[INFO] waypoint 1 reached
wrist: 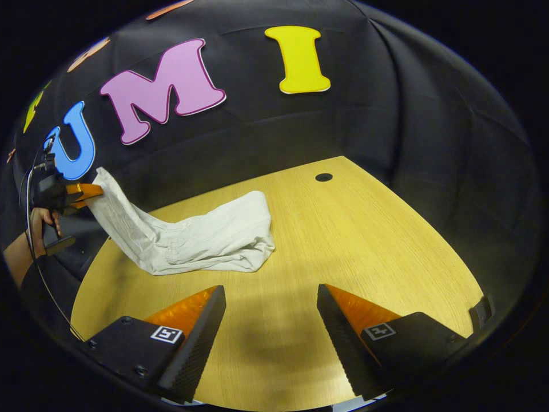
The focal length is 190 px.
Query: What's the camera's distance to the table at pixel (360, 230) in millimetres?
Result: 365 millimetres
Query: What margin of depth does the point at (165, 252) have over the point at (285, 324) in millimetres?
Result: 194 millimetres
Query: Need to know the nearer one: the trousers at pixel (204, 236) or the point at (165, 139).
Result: The trousers at pixel (204, 236)
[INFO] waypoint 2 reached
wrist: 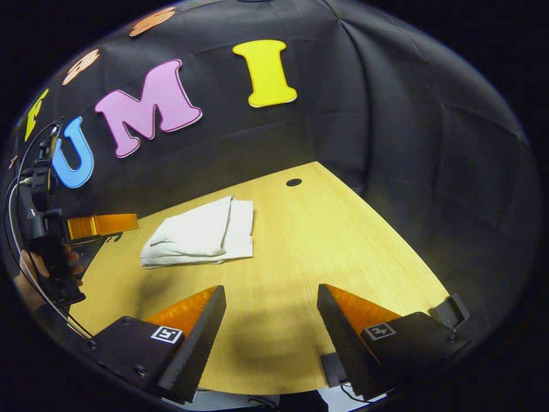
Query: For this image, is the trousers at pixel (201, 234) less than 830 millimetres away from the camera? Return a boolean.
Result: True
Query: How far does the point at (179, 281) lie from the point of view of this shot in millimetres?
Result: 373 millimetres
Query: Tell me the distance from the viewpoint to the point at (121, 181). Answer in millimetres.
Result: 564 millimetres
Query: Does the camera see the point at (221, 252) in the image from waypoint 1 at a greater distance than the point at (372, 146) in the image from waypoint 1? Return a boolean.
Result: False
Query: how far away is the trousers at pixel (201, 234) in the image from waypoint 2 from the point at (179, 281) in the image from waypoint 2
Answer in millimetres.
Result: 152 millimetres
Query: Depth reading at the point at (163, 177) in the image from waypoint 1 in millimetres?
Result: 580 millimetres
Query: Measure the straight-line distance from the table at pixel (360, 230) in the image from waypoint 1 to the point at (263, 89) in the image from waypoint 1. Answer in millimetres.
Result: 505 millimetres
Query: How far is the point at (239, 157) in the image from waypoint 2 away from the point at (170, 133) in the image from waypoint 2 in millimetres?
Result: 285 millimetres
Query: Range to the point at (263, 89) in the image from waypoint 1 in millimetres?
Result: 445 millimetres
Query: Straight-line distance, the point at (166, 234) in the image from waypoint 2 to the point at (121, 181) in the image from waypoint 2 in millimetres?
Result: 379 millimetres
